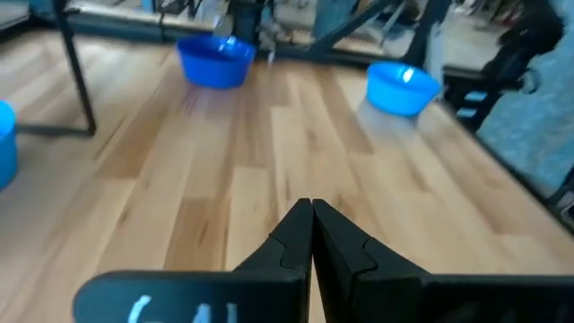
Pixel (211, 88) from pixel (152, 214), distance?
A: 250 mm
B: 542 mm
A: 250 mm

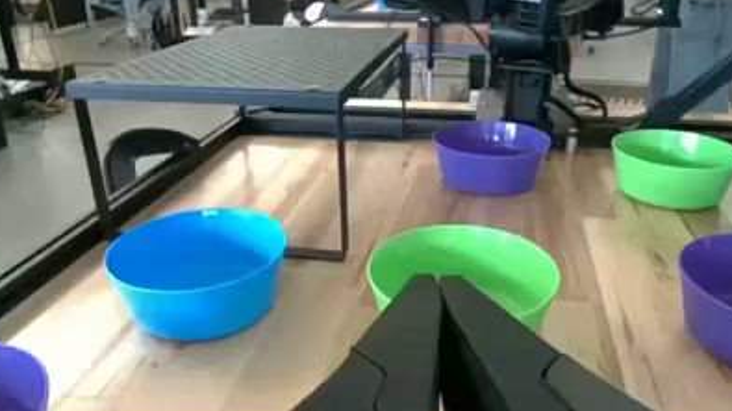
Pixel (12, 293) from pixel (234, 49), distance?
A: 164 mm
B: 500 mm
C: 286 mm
C: 286 mm

